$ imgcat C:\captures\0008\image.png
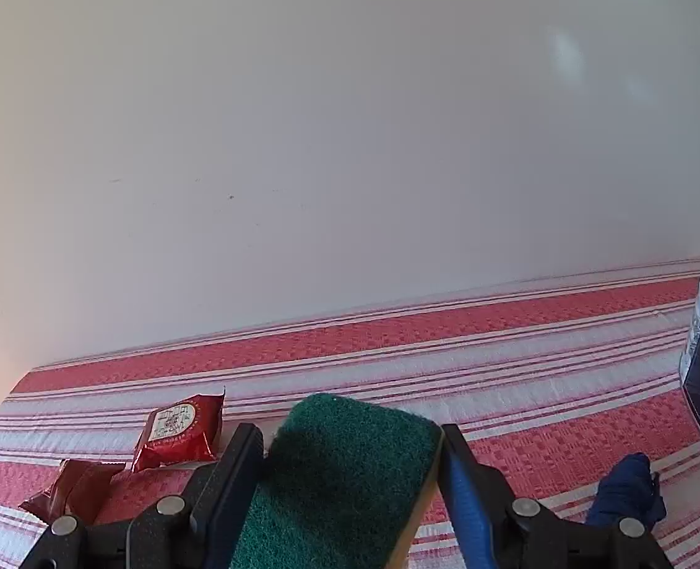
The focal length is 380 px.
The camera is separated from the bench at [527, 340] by 30.4 centimeters.
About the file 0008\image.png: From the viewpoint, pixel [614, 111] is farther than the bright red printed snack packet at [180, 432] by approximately 12.0 centimeters.
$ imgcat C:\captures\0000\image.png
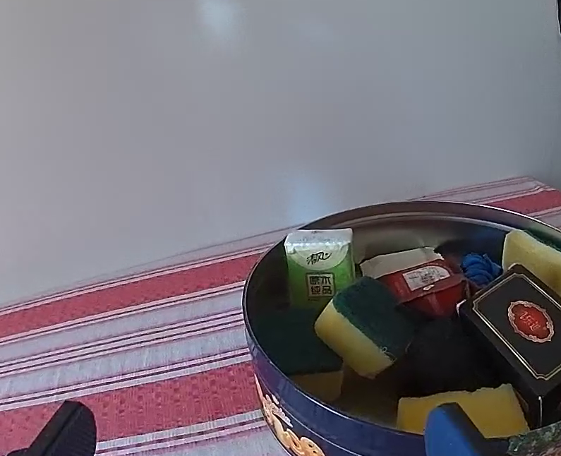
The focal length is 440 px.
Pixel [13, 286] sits 45.0 centimeters from the camera.
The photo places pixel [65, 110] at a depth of 40.3 centimeters.
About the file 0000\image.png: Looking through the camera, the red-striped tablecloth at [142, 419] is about 26.8 centimeters away.
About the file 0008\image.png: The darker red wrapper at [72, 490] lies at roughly 16.3 centimeters from the camera.
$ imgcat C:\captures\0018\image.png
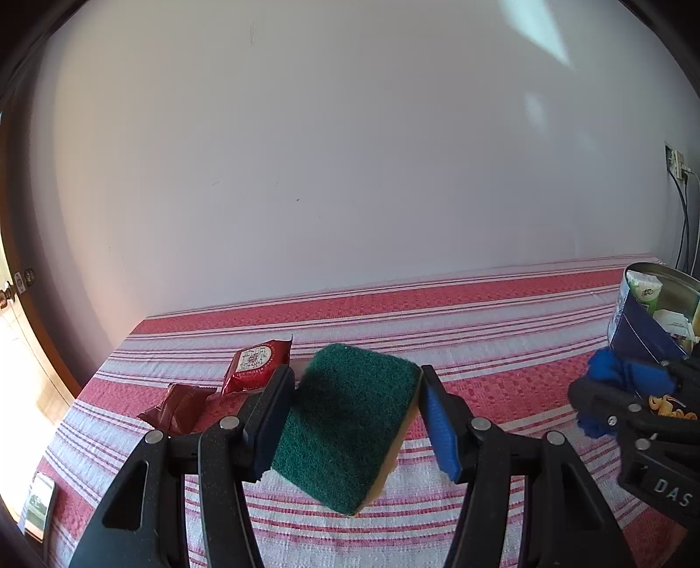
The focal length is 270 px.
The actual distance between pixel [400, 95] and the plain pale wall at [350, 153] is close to 10.3 centimeters.
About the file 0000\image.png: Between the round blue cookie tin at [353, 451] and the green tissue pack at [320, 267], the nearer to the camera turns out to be the round blue cookie tin.
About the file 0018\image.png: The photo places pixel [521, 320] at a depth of 27.0 centimeters.
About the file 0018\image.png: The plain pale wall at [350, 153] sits 30.7 centimeters from the camera.
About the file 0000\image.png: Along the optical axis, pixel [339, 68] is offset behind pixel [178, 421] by 20.6 centimeters.
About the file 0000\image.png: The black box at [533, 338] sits 21.4 centimeters from the camera.
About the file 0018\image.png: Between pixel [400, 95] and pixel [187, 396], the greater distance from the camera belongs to pixel [400, 95].
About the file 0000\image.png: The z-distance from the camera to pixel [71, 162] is 42.4 centimeters.
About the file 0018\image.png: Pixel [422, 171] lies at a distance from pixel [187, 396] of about 37.1 centimeters.
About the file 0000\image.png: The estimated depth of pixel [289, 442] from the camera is 22.2 centimeters.
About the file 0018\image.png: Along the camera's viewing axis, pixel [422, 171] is 31.6 centimeters out.
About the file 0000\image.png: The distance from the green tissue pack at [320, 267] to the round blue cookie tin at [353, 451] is 14.9 centimeters.
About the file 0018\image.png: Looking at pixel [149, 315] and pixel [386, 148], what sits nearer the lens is pixel [386, 148].
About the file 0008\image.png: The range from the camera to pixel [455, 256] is 38.7 centimeters.
